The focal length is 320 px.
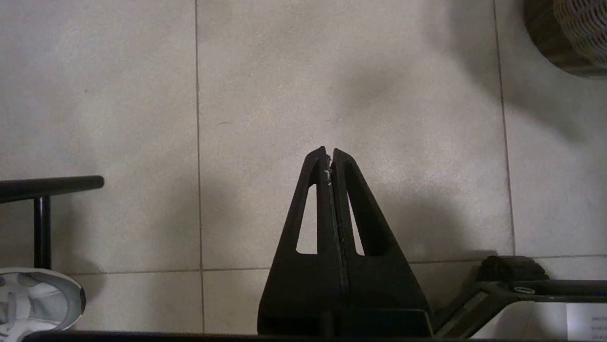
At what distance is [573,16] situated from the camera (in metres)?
0.47

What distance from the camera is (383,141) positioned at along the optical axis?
604 millimetres

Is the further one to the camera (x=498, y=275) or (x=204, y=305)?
(x=204, y=305)

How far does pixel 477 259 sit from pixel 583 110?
0.34 meters

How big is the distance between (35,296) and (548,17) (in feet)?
2.96

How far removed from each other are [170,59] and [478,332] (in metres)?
0.66

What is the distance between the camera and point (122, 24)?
0.62m

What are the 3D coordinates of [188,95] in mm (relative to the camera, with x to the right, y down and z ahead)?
(-221, -147, 612)

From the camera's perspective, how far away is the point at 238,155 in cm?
60.7

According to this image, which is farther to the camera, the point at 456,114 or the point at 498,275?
the point at 456,114

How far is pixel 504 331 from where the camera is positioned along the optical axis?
354 millimetres

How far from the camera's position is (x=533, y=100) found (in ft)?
1.97

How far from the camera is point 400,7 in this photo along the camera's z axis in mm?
610

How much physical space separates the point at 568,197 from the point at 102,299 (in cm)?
90.6

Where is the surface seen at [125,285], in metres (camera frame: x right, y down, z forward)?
(-0.343, 0.221, 0.607)

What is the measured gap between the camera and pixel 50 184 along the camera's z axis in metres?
0.50

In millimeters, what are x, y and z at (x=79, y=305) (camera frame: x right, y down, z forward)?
(-341, 204, 477)

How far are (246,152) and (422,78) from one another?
0.36 metres

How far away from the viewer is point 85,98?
0.61 metres

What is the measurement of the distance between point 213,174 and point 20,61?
447 mm
